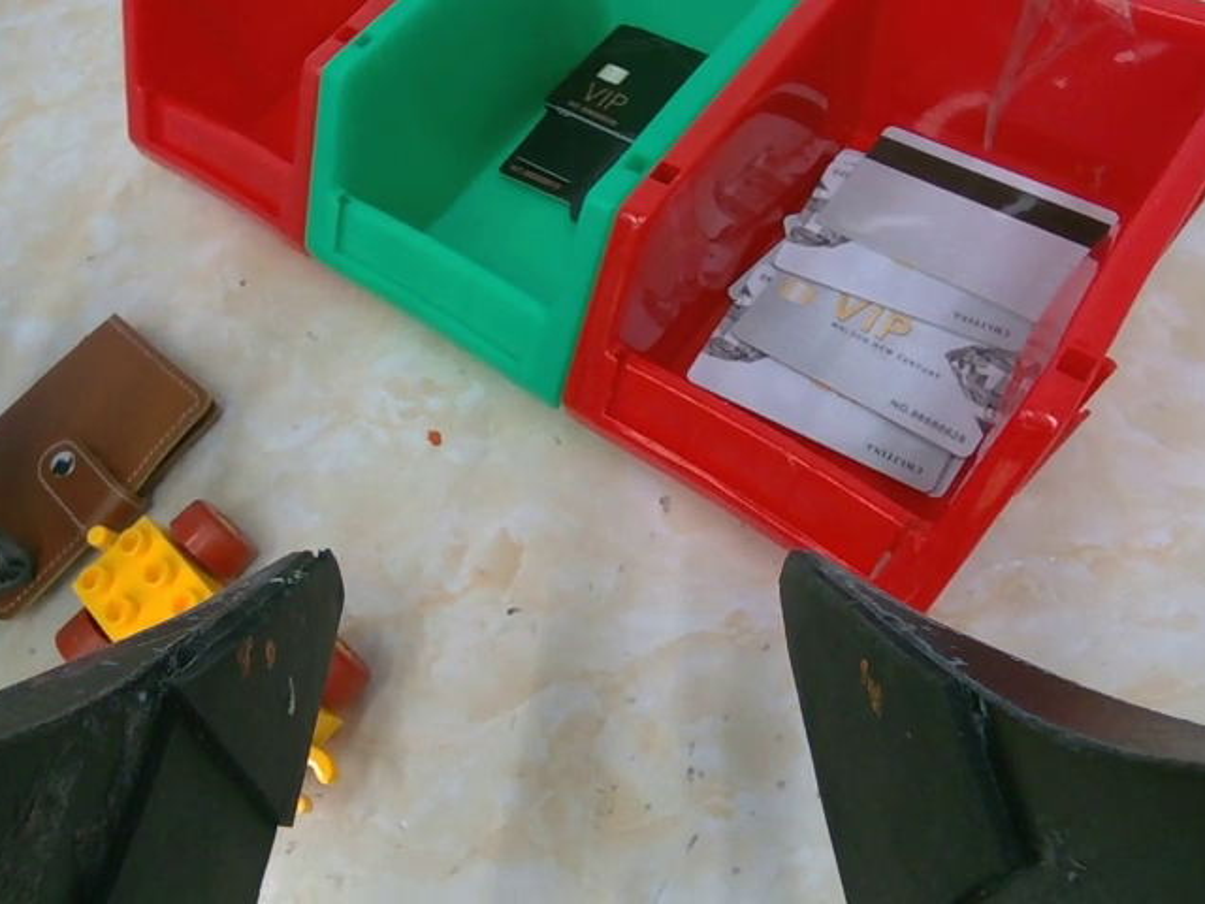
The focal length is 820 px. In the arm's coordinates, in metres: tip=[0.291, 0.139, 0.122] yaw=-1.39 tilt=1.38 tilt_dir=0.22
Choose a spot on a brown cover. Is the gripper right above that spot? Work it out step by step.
Brown cover: at (55, 471)
Where the gripper would land: (627, 701)
Offset right in the picture ≈ -0.202 m
Offset up in the picture ≈ 0.084 m
Picture right, in the arm's axes = (cos(yaw), sin(yaw)) = (cos(-1.39), sin(-1.39)) = (0.180, -0.984)
Picture up, in the arm's axes = (-sin(yaw), cos(yaw)) = (0.984, 0.180)
Move = offset right * picture right + offset up * picture up = -0.202 * (0.180, -0.984) + 0.084 * (0.984, 0.180) = (0.046, 0.214) m
Target = tip + move = (0.291, 0.139) + (0.046, 0.214) = (0.337, 0.353) m
Length of the move = sqrt(0.046^2 + 0.214^2) = 0.219 m
Lined up (within 0.02 m)? 0.219 >= 0.02, so no
